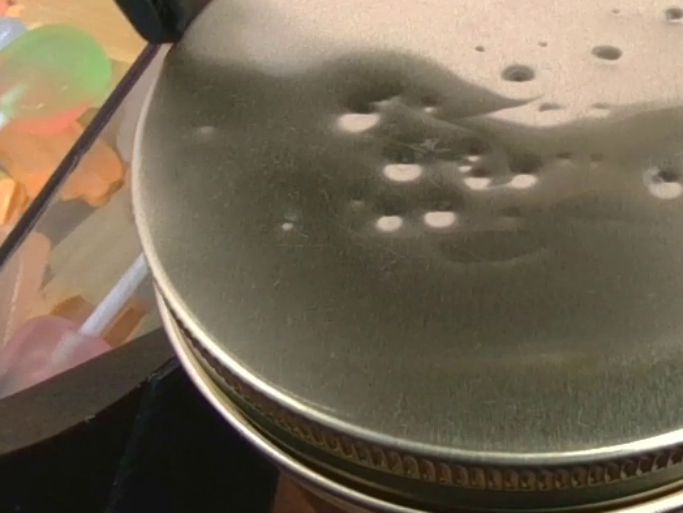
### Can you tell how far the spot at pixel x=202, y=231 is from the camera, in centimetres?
8.8 centimeters

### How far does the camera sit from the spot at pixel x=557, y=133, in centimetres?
8.5 centimeters

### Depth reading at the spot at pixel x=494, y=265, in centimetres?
7.8 centimeters

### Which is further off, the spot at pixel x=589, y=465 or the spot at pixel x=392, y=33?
The spot at pixel x=392, y=33

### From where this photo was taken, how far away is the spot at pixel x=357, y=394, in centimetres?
7.4 centimeters

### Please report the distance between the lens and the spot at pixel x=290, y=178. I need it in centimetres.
8.9 centimeters

